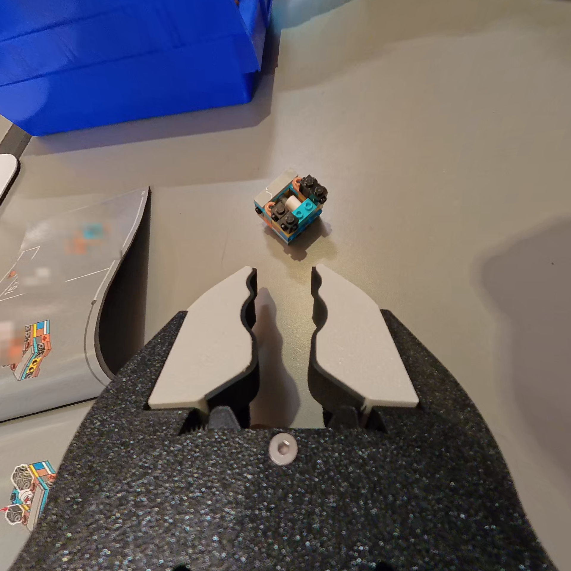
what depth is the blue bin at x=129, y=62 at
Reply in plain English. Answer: The blue bin at x=129, y=62 appears at a camera distance of 196 millimeters.
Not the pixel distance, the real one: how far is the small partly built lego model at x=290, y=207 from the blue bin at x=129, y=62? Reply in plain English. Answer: Between the small partly built lego model at x=290, y=207 and the blue bin at x=129, y=62, the distance is 193 millimeters.
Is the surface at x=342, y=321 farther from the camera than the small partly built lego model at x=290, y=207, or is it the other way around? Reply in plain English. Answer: Of the surface at x=342, y=321 and the small partly built lego model at x=290, y=207, the one with the larger depth is the small partly built lego model at x=290, y=207.
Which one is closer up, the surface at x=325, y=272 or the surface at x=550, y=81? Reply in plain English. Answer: In the comparison between the surface at x=325, y=272 and the surface at x=550, y=81, the closer to the camera is the surface at x=325, y=272.
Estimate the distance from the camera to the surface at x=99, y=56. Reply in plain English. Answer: The distance from the camera to the surface at x=99, y=56 is 192 millimeters.
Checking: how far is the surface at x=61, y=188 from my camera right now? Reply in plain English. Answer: The depth at the surface at x=61, y=188 is 239 millimeters.
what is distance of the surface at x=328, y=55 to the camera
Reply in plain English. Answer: The image puts the surface at x=328, y=55 at a depth of 229 millimeters.
